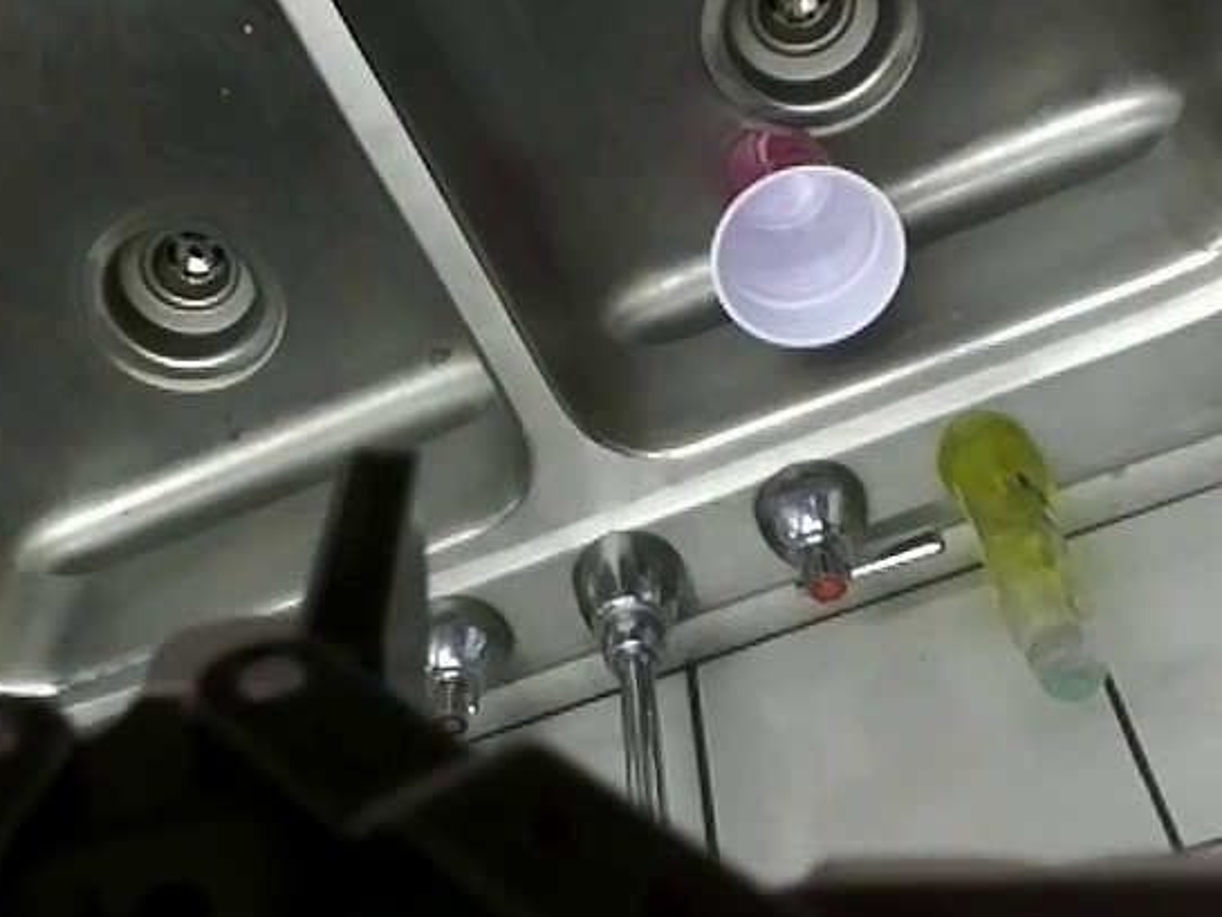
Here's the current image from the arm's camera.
Tell me the width of the purple cup at <808, 254> in the real world. (in meters) -> It's about 0.094 meters across.
Distance from camera: which is greater, the purple cup at <808, 254> or the double sink at <317, 5>? -> The purple cup is deeper.
